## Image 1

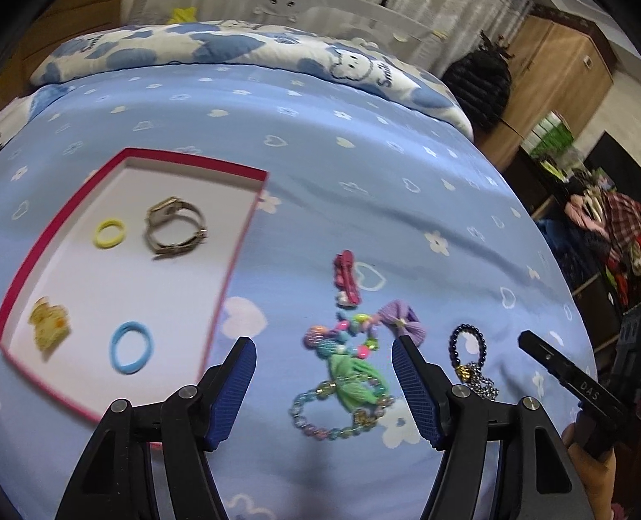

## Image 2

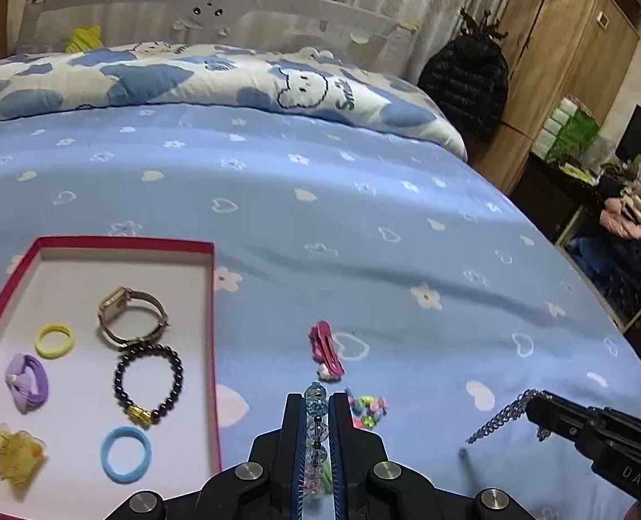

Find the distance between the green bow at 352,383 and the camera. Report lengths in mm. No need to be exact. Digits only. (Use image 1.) 177
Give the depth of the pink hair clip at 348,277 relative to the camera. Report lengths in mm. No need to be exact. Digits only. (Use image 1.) 248
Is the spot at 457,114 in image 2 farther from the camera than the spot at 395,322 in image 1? yes
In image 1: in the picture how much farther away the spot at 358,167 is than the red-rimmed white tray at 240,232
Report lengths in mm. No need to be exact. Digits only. 155
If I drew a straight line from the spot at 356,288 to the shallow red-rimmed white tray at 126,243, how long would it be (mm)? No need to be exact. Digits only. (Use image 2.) 263
